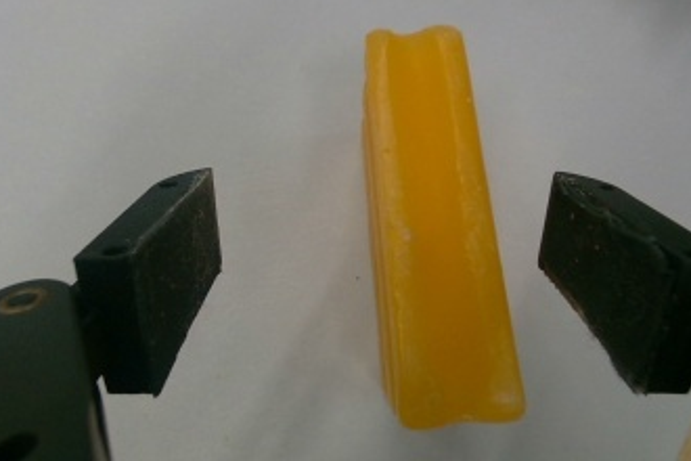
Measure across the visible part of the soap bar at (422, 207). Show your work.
Actual span ≈ 10.6 cm
Edge pixels: (393, 34), (459, 420)
Span in the image = √((459 − 393)² + (420 − 34)²) = 392 px
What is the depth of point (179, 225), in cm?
8.6
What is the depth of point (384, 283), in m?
0.12
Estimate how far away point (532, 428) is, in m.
0.17
